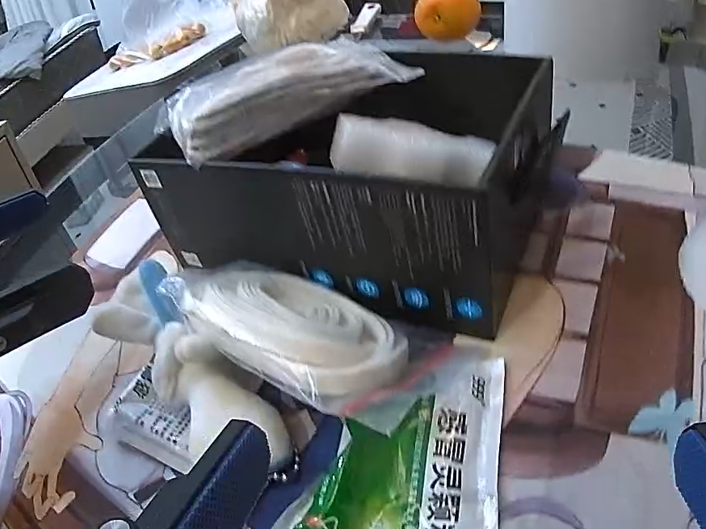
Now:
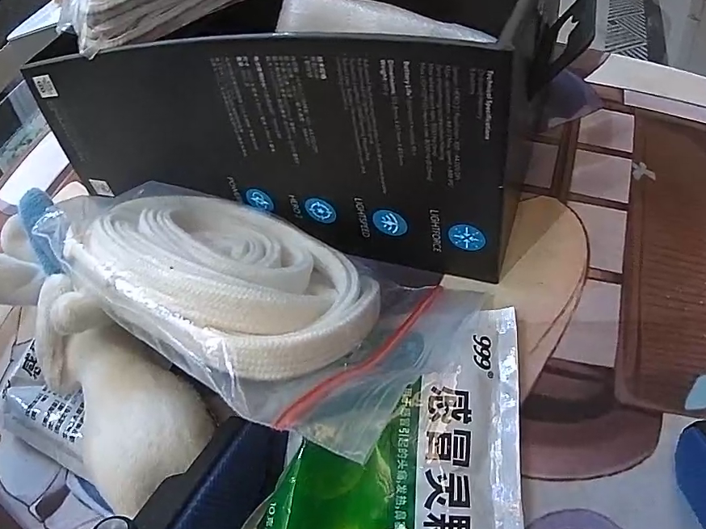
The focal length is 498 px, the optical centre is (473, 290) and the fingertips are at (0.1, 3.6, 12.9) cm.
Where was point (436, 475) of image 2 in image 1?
[439, 467]
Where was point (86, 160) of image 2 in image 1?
[180, 236]
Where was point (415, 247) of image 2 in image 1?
[434, 315]
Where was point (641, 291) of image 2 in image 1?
[602, 346]
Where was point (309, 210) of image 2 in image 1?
[359, 287]
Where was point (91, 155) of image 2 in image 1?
[186, 233]
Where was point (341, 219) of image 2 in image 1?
[382, 294]
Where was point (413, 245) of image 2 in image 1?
[432, 314]
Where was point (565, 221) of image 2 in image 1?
[549, 295]
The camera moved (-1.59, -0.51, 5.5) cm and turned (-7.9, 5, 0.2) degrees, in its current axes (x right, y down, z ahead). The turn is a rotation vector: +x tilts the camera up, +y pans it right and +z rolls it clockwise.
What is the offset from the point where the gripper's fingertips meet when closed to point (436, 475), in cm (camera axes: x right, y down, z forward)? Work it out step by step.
Match in image 1: (439, 467)
Lens distortion: small
Without the rotation = (439, 467) rotated by (7.9, -5, -0.2) degrees = (398, 394)
Disparity in y = 394 - 475 = -81 px
Pixels from centre = 394 - 290 = 104 px
Depth = (focal length * move down - pixels from centre * move ahead) / disparity = (498 * (-0.51) - 104 * 5.5) / (-81) = (-253.98 - 572) / (-81) = -825.98 / (-81) = 10.2 cm
Right of the camera ~ -0.8 cm
Down from the camera ~ 4.0 cm
Offset = (right, down, depth) - fingertips = (-0.8, 4.0, 10.2) - (0.1, 3.6, 12.9) = (-0.9, 0.4, -2.7) cm
Would closing now pinch that exact spot? maybe
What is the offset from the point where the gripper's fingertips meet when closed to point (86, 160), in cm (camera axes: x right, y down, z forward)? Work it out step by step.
Match in image 1: (180, 236)
Lens distortion: too large to triangulate
Depth by eye ~ 14.1 cm
Right of the camera ~ -14.7 cm
Down from the camera ~ -4.9 cm
Offset = (right, down, depth) - fingertips = (-14.7, -4.9, 14.1) - (0.1, 3.6, 12.9) = (-14.8, -8.5, 1.2) cm
Would closing now pinch that exact spot? no
